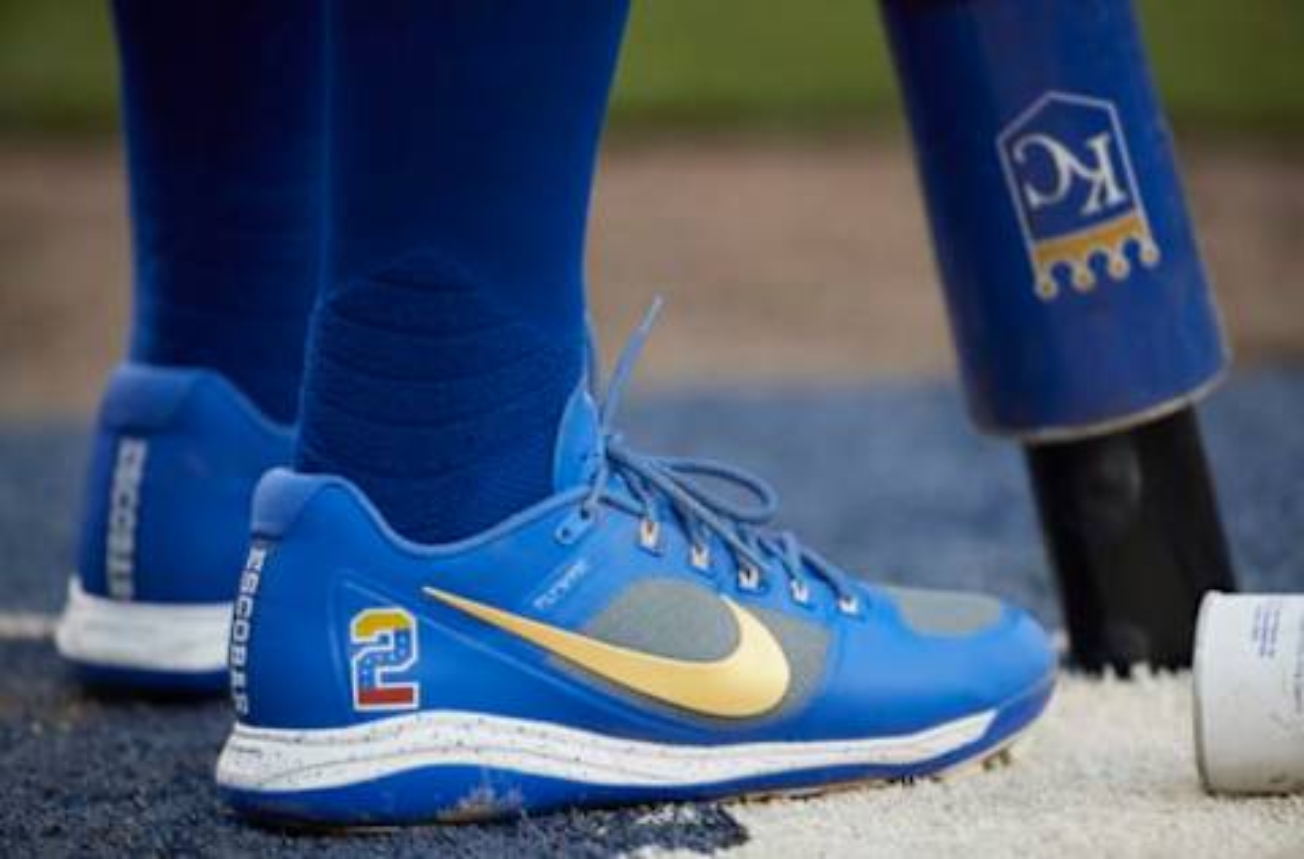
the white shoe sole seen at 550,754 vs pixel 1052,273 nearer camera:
the white shoe sole seen at 550,754
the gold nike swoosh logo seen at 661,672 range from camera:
1.25 m
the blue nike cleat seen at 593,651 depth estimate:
1.24 m
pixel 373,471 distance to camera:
1.23 m
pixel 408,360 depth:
1.22 m
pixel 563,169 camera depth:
1.23 m
